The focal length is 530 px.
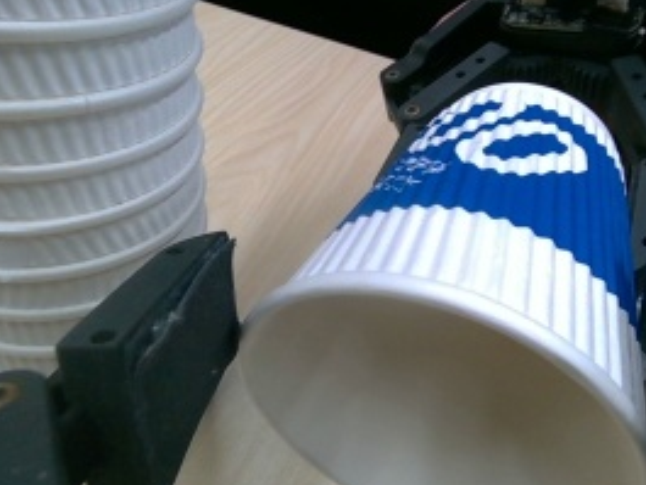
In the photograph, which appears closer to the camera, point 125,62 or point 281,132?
point 125,62

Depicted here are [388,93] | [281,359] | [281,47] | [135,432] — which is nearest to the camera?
[135,432]

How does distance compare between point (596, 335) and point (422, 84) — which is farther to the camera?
point (422, 84)

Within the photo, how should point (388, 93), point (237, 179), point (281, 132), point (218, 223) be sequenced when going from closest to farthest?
point (388, 93), point (218, 223), point (237, 179), point (281, 132)

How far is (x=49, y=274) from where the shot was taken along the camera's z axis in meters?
0.136

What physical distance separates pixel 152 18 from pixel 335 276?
0.074m

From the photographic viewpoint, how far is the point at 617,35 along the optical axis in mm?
163

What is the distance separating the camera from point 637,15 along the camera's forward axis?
0.164 m

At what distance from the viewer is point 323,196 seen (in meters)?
0.334

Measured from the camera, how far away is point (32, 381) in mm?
68

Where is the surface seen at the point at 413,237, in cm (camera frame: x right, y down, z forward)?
(1.5, -0.1, 8.3)

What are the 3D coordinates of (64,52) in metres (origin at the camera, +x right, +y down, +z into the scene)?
(-0.049, -0.037, 0.107)

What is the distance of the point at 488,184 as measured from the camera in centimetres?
9.4

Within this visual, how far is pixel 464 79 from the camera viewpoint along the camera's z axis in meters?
0.174

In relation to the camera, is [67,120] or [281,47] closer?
[67,120]

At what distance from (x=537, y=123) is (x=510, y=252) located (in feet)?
0.161

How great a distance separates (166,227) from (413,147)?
72 mm

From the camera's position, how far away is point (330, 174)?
35.5 centimetres

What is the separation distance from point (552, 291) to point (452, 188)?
0.028 m

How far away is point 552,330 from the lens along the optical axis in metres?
0.069

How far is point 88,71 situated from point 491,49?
13.2 centimetres

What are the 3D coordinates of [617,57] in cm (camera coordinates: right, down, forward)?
(10.0, -6.3, 16.6)

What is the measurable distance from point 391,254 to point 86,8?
0.250 ft
